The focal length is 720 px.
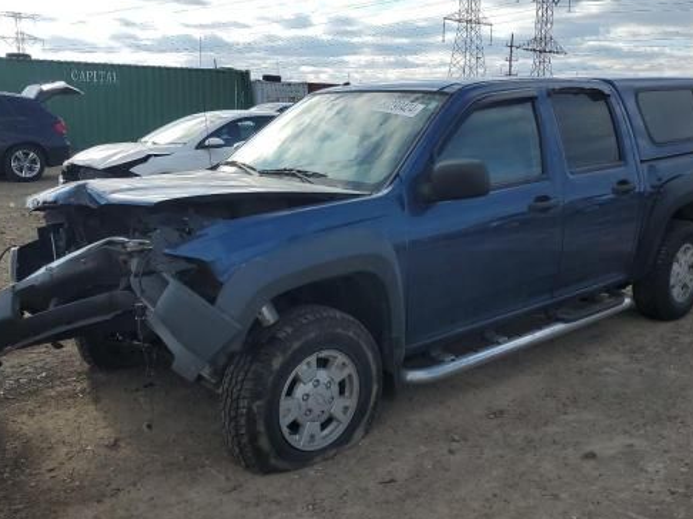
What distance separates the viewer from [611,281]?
503cm

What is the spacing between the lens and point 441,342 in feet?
13.1

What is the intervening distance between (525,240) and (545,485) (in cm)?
146

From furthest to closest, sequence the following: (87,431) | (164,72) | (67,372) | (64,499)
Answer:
(164,72) → (67,372) → (87,431) → (64,499)

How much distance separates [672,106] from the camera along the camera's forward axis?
5471 mm

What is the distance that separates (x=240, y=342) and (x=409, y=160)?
1319mm

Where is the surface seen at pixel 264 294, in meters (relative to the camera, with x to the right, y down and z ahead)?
(-0.35, 0.15, 3.10)

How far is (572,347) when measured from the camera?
5.17 metres

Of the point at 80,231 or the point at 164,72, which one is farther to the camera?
the point at 164,72

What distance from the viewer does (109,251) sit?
139 inches

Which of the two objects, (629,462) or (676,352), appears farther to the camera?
(676,352)

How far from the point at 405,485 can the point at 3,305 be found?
2.07 metres

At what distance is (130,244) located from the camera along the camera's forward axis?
338cm

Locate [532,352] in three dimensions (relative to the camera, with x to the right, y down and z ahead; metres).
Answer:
(1.31, 0.66, 5.04)

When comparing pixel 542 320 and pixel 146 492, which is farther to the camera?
pixel 542 320

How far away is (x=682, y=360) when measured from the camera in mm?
4900

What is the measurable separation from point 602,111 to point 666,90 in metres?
0.97

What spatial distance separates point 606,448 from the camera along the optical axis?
12.0 ft

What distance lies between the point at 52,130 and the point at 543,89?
41.0ft

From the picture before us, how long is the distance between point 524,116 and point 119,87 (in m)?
19.8

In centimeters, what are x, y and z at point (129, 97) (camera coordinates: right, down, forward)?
(-655, -488, 2218)

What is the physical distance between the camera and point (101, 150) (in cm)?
1025

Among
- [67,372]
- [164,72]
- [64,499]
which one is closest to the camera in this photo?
[64,499]
